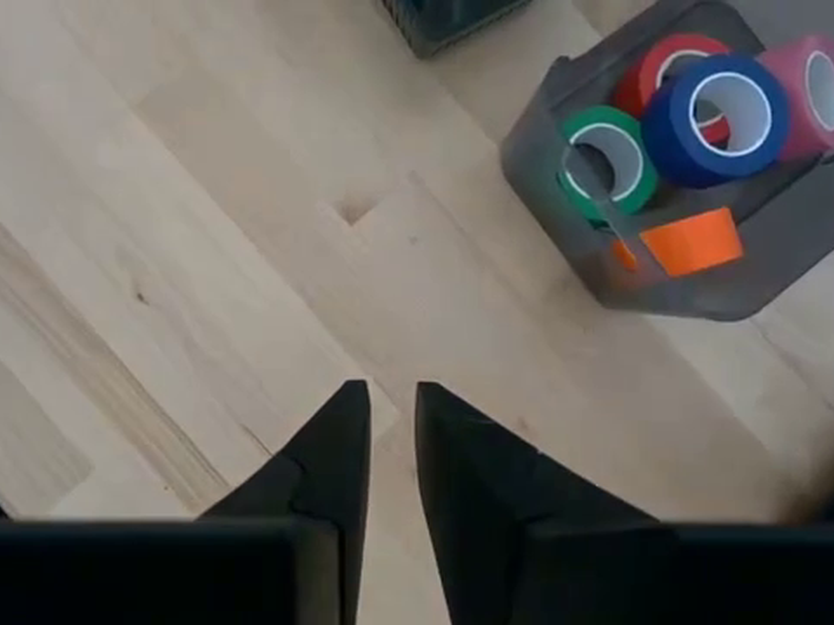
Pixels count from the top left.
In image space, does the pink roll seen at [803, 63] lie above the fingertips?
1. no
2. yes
2.
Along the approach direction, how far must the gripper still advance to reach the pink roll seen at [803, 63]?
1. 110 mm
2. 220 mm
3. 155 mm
2.
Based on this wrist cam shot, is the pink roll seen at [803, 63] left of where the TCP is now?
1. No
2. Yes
1.
